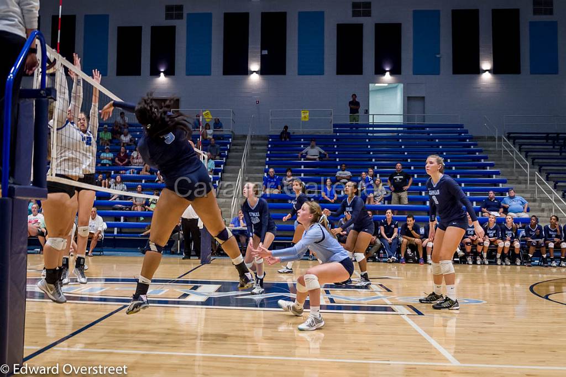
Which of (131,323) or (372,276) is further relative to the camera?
(372,276)

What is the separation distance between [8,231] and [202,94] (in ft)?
61.0

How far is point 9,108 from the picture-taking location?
2467 millimetres

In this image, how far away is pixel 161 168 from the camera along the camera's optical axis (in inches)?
163

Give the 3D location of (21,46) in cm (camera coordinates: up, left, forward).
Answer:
(98, 181, 304)

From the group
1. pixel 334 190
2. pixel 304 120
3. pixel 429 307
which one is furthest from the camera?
pixel 304 120

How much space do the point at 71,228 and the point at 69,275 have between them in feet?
9.79

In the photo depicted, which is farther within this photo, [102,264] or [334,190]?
[334,190]

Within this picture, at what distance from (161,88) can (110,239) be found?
9.42 metres

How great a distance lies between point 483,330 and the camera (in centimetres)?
438

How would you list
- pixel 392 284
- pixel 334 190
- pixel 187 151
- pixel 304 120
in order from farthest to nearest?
pixel 304 120 > pixel 334 190 > pixel 392 284 > pixel 187 151

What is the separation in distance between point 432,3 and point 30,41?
20278 mm

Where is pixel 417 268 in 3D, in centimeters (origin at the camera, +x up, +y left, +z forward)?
(-188, -317, 1036)

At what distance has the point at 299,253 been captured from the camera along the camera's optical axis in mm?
4340

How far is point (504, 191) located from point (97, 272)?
12738mm

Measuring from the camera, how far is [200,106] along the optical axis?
20.4 metres

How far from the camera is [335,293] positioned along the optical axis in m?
6.41

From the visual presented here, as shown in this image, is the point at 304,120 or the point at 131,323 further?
the point at 304,120

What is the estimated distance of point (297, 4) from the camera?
20.1m

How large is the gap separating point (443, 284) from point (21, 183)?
266 inches

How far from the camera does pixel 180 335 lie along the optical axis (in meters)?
3.95

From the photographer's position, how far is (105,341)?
366 centimetres

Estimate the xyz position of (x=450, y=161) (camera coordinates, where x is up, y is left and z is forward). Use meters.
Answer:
(1.02, -6.38, 16.81)
